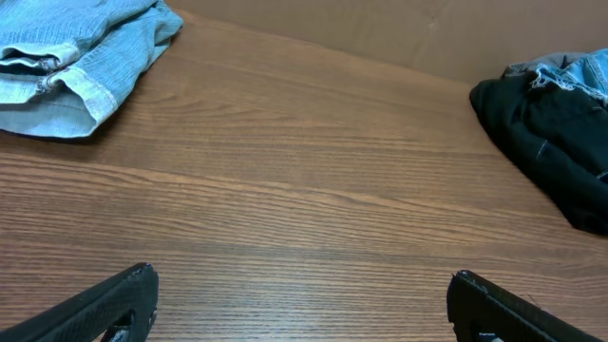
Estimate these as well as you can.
- For alignment with the denim seen at (81, 46), what lateral step should the arm take? Answer in a sentence.
- The left/right gap between the gripper fingers and the denim seen at (81, 46) measures 20 cm to the left.
- Per the end effector's camera, does it need to go up or down to point at the denim seen at (81, 46)? Answer in a sentence.
- The gripper, to aim squarely at the denim seen at (81, 46), must move in the image up.
- Would a 50 cm advance of the TCP along its approach vector fall short of the denim seen at (81, 46)? Yes or no?
- no
